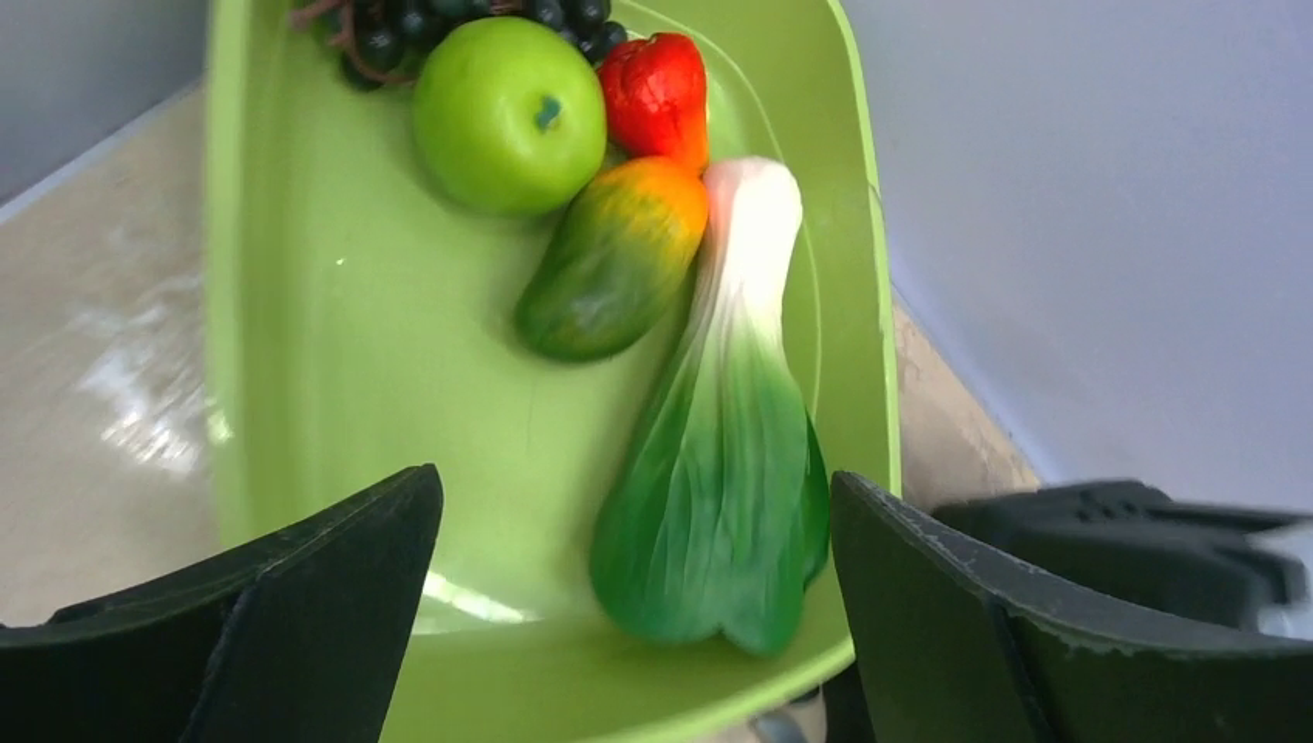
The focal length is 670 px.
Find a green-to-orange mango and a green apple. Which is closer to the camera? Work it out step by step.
Green-to-orange mango: pixel (621, 248), depth ≈ 28.8 cm
Green apple: pixel (508, 89), depth ≈ 25.0 cm
Comparison: 25.0 < 28.8
Closer: green apple
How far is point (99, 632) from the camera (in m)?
0.06
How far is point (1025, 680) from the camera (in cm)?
6.8
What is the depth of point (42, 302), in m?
0.23
